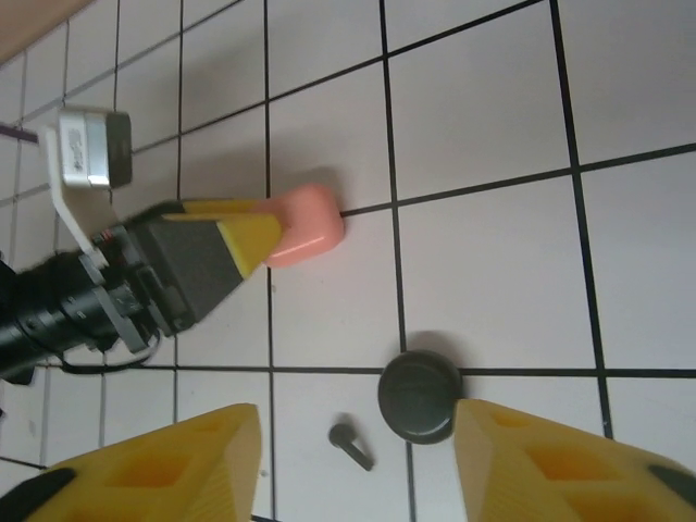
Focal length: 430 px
Question: Give me the depth of the black earbud located at (x=351, y=445). Use centimeters.
Answer: ~25.4 cm.

Question: distance from camera to the round black case located at (x=420, y=395) (centimeters)?
Answer: ~22.7 cm.

Question: In terms of depth, which comes first from the camera: point (x=232, y=227) or point (x=107, y=454)?
Answer: Point (x=107, y=454).

Question: Estimate how far from the lens point (x=330, y=334) is. Use centimeters.
Answer: ~27.7 cm.

